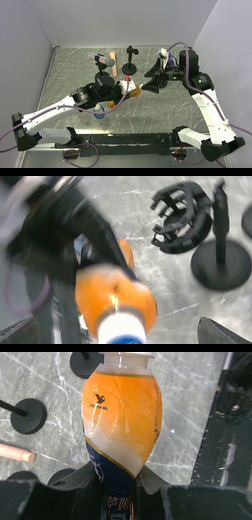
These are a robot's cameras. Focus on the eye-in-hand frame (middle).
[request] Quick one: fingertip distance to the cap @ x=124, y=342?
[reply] The distance from the fingertips to the cap @ x=124, y=342 is 2.0 centimetres.
